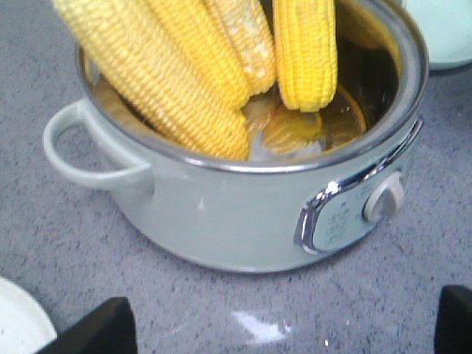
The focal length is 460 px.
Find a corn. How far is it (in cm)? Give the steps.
Location: (305, 22)
Edge pixels: (276, 56), (335, 54)
Apparent size = sqrt((335 - 276)**2 + (56 - 54)**2) = 59 px
Actual size ~ 4.7 cm
Depth = focal length * actual size / apparent size = 460 * 4.7 / 59 = 36.6 cm
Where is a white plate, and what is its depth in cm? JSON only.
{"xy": [24, 327], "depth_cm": 31.1}
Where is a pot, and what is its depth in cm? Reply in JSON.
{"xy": [236, 215], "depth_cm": 28.3}
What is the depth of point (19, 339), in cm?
31.1
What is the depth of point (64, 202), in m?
0.392
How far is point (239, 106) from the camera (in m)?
0.361
